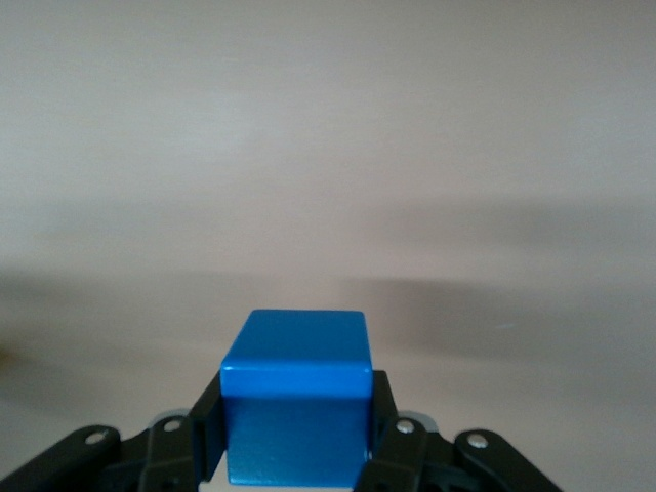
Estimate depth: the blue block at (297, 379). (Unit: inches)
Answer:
5.3
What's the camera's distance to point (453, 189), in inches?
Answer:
10.9
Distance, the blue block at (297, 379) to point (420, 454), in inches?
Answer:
1.9
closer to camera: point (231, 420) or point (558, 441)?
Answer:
point (231, 420)
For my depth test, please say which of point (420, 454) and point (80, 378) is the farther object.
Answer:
point (80, 378)
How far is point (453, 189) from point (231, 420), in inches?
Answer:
8.3
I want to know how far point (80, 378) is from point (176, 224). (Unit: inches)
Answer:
7.1
